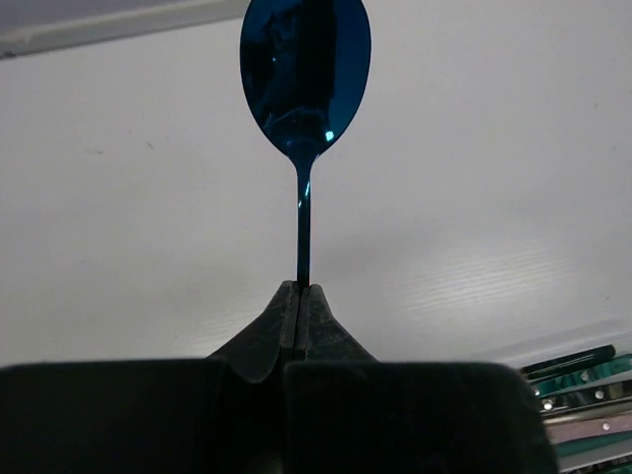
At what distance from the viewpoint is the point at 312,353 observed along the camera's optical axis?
81 millimetres

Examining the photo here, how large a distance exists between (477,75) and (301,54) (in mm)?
385

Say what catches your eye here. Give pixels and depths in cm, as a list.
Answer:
- blue bowl (304, 72): 12.5 cm

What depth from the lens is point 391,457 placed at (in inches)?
1.13

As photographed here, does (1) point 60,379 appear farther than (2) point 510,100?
No

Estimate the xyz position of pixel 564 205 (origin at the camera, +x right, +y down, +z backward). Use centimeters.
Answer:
(24.8, -3.1, -39.3)

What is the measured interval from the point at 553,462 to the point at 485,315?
36.6 centimetres

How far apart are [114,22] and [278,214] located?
311mm

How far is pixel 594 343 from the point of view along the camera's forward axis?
35.1 centimetres

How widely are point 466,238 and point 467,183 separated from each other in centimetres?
5.8

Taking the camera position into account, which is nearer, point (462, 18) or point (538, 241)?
point (538, 241)

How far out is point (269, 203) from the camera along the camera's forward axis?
1.299ft

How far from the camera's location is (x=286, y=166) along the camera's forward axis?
40.8 centimetres

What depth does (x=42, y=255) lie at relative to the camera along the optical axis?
1.250 feet

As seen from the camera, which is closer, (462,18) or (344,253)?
(344,253)

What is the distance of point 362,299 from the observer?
368 mm

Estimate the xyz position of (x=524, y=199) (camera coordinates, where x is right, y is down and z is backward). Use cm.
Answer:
(20.9, -3.7, -39.6)

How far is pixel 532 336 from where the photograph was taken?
0.357 m
